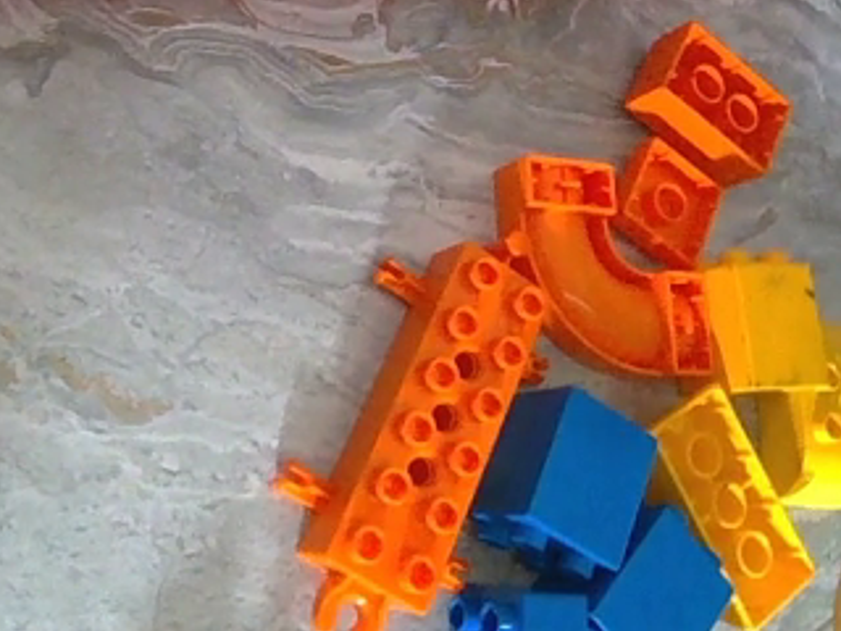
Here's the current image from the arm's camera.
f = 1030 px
Input: How far forward along the approach axis does the curved orange lego located at (632,319) sit relative to the gripper's fingertips?
Output: Approx. 0.200 meters
Input: How far should the hand move laterally to line up with the curved orange lego located at (632,319)?
Output: Right by 0.097 meters
